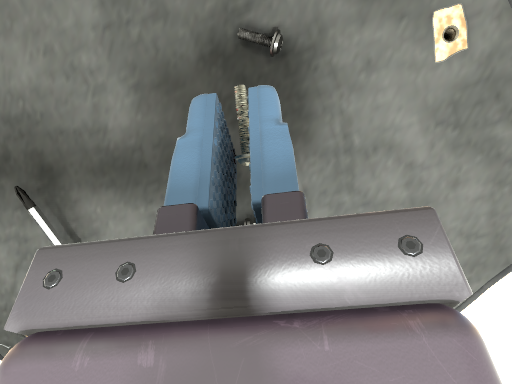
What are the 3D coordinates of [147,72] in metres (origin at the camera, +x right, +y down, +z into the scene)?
(-0.068, -0.074, 0.189)

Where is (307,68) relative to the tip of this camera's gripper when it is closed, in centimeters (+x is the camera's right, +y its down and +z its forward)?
(3.7, -4.6, 5.3)

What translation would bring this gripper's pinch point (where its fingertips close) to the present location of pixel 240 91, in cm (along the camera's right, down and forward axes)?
(-0.1, -1.8, 0.8)

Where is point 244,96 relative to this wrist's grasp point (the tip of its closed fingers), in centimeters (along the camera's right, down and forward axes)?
(0.1, -1.5, 0.8)

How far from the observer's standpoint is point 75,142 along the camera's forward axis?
20.5 cm

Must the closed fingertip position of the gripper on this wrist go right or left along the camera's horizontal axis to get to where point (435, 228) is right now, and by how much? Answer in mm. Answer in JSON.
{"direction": "right", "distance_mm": 43}

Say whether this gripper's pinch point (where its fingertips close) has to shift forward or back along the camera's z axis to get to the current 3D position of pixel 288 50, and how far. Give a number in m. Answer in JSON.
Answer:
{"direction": "forward", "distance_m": 0.052}

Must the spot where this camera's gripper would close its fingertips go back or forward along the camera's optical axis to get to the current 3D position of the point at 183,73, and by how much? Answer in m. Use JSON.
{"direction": "forward", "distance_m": 0.060}

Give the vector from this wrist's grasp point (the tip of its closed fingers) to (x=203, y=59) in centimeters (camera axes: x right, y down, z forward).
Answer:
(-2.6, -5.3, 5.6)

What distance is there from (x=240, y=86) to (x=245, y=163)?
0.114ft

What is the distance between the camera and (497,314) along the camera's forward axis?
1.28 m

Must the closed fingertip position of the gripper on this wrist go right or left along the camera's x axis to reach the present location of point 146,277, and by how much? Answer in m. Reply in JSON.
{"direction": "left", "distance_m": 0.018}

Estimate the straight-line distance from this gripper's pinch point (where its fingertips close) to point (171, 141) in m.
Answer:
0.09

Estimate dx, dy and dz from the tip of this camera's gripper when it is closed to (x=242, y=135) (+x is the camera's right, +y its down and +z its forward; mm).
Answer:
(0, 2, 8)

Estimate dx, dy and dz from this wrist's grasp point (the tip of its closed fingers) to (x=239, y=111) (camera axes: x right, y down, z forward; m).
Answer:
(-0.001, -0.009, 0.008)

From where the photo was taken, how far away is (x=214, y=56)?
0.18 m

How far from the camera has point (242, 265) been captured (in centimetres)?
6.4

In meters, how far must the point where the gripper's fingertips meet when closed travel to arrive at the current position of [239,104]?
0.01
